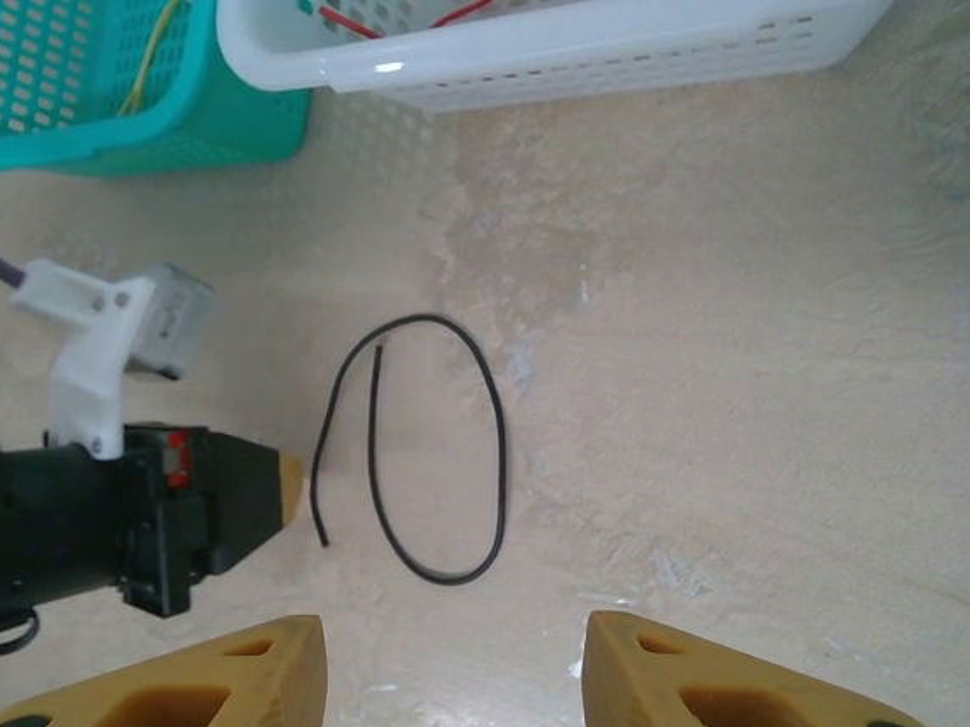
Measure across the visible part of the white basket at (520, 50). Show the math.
True span ~ 23.4 cm
Opposite edges: (225, 56), (846, 56)
Span in the image = 846 - 225 = 621 px
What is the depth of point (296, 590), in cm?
35.0
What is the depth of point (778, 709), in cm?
7.0
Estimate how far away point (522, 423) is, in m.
0.302
